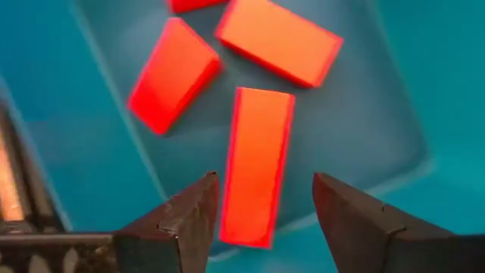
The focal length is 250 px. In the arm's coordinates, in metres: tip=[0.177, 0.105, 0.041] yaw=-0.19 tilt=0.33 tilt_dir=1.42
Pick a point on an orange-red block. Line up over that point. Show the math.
Orange-red block: pixel (263, 109)
Going straight down, the gripper lands at: (263, 171)
Offset right in the image: about -0.001 m
Offset up in the image: about 0.036 m
Image right, in the arm's axes = (cos(yaw), sin(yaw)) = (cos(-0.19), sin(-0.19)) = (0.982, -0.189)
Image up, in the arm's axes = (-sin(yaw), cos(yaw)) = (0.189, 0.982)
Move = offset right * image right + offset up * image up = -0.001 * (0.982, -0.189) + 0.036 * (0.189, 0.982) = (0.006, 0.036) m
Goal = tip + move = (0.177, 0.105) + (0.006, 0.036) = (0.183, 0.141) m
Distance to move = sqrt(0.006^2 + 0.036^2) = 0.036 m
Lined up to begin with (within 0.02 m)? 0.036 >= 0.02, so no
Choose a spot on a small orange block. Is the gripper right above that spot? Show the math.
Small orange block: pixel (275, 37)
Going straight down, the gripper lands at: (263, 171)
Offset right in the image: about 0.006 m
Offset up in the image: about 0.073 m
Image right, in the arm's axes = (cos(yaw), sin(yaw)) = (cos(-0.19), sin(-0.19)) = (0.982, -0.189)
Image up, in the arm's axes = (-sin(yaw), cos(yaw)) = (0.189, 0.982)
Move = offset right * image right + offset up * image up = 0.006 * (0.982, -0.189) + 0.073 * (0.189, 0.982) = (0.020, 0.071) m
Goal = tip + move = (0.177, 0.105) + (0.020, 0.071) = (0.197, 0.176) m
Distance to move = sqrt(0.020^2 + 0.071^2) = 0.074 m
Lined up (within 0.02 m)? 0.074 >= 0.02, so no
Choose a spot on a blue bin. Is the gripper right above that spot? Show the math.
Blue bin: pixel (388, 133)
Going straight down, the gripper lands at: (263, 171)
Offset right in the image: about 0.079 m
Offset up in the image: about 0.021 m
Image right, in the arm's axes = (cos(yaw), sin(yaw)) = (cos(-0.19), sin(-0.19)) = (0.982, -0.189)
Image up, in the arm's axes = (-sin(yaw), cos(yaw)) = (0.189, 0.982)
Move = offset right * image right + offset up * image up = 0.079 * (0.982, -0.189) + 0.021 * (0.189, 0.982) = (0.082, 0.006) m
Goal = tip + move = (0.177, 0.105) + (0.082, 0.006) = (0.259, 0.111) m
Distance to move = sqrt(0.082^2 + 0.006^2) = 0.082 m
Lined up (within 0.02 m)? 0.082 >= 0.02, so no
